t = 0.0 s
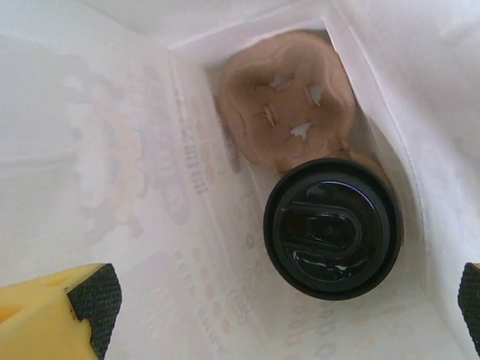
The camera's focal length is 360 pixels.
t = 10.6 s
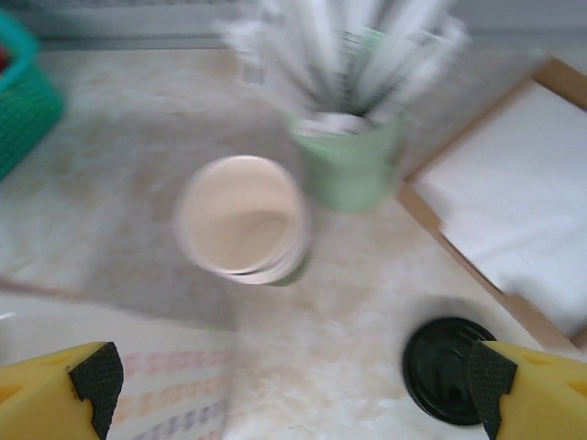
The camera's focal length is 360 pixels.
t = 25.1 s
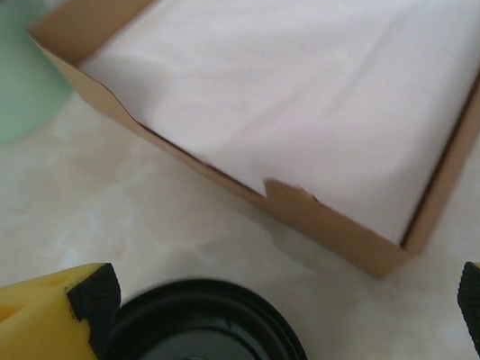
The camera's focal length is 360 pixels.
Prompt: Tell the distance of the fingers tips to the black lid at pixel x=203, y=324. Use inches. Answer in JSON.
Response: {"answer_in": 2.5}

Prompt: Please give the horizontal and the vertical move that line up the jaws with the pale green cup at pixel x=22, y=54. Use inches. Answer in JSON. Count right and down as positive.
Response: {"right_in": -5.5, "down_in": -1.4}

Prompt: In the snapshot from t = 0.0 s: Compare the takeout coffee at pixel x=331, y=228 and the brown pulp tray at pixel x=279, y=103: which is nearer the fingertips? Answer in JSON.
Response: {"answer": "takeout coffee"}

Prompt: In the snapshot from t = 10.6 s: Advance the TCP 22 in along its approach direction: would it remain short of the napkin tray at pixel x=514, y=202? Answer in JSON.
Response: {"answer": false}

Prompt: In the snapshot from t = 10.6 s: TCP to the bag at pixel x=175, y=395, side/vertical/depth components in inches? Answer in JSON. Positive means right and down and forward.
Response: {"right_in": -3.4, "down_in": 5.9, "forward_in": 4.3}

